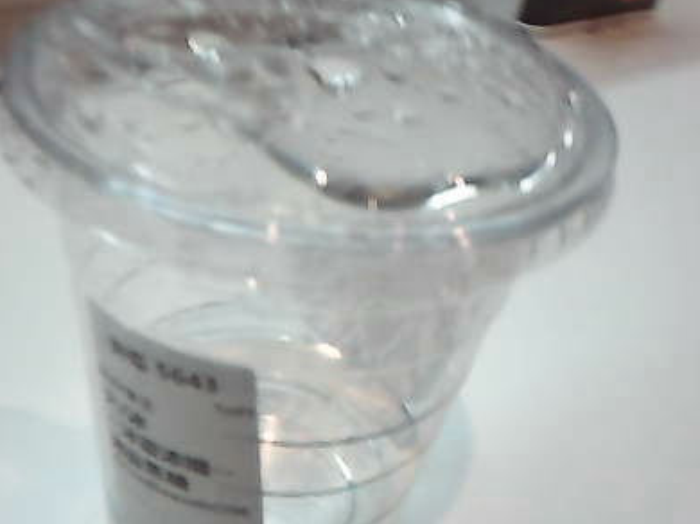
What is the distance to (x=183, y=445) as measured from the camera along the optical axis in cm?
12.9

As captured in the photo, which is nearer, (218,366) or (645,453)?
(218,366)

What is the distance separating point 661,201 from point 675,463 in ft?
0.528

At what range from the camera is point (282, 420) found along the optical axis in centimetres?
12.6

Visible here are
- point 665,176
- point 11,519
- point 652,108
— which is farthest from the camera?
point 652,108

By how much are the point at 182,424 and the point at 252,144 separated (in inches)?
1.81

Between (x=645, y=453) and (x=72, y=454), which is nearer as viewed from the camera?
(x=72, y=454)

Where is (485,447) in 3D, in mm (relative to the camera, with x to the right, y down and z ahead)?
(39, 53, 236)

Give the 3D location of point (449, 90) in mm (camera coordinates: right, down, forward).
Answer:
(16, -27, 133)

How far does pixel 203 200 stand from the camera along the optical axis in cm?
10.0

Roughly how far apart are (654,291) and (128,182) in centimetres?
25.9

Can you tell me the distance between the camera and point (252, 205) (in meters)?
0.102

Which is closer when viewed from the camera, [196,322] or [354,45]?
[196,322]

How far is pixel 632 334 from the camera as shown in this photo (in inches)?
11.47

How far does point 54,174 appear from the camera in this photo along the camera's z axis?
0.334ft

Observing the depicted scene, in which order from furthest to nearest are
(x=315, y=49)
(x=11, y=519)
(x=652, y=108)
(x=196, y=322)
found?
1. (x=652, y=108)
2. (x=11, y=519)
3. (x=315, y=49)
4. (x=196, y=322)

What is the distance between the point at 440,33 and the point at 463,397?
13.5 cm

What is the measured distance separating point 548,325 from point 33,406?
0.171 metres

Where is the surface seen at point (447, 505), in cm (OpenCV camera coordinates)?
(2.6, 6.4, 21.7)

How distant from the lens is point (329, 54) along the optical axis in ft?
0.436

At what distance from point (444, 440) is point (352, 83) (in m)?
0.136

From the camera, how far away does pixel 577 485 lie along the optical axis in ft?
0.757

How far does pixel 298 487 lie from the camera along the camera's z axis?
0.140 meters
